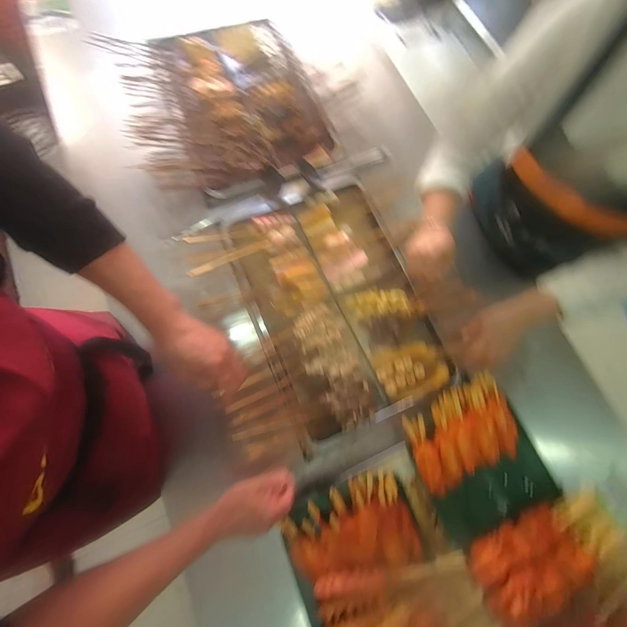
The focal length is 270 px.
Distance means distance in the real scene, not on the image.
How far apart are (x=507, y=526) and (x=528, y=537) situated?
1.39 inches

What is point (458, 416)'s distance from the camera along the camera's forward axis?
1.796 ft

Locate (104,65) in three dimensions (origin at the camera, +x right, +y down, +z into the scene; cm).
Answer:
(-61.2, -72.7, 80.3)

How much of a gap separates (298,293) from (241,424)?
318mm

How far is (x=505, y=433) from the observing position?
0.547 meters

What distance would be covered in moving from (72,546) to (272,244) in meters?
0.655

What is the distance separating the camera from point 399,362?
642 millimetres

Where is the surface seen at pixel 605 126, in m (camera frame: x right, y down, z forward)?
(0.430, -0.275, 0.403)

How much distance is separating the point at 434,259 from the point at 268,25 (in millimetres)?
1067

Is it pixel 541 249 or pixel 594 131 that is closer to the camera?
pixel 594 131

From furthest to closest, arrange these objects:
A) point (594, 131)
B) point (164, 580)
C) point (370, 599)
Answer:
point (370, 599), point (594, 131), point (164, 580)

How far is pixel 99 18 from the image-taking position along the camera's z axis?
3.541ft

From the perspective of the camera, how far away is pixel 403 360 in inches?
25.25

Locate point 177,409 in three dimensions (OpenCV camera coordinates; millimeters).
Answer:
(-356, 252, 716)

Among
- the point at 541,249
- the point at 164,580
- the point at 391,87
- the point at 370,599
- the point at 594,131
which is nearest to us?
the point at 164,580

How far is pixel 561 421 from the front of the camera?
655 millimetres

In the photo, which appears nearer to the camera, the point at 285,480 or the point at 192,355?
the point at 192,355

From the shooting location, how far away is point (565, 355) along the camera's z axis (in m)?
0.706

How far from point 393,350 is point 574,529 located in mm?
470

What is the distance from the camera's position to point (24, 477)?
23.0 centimetres

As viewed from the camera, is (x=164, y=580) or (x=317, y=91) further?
(x=317, y=91)

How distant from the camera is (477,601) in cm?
49.8

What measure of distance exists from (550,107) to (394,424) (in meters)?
0.637
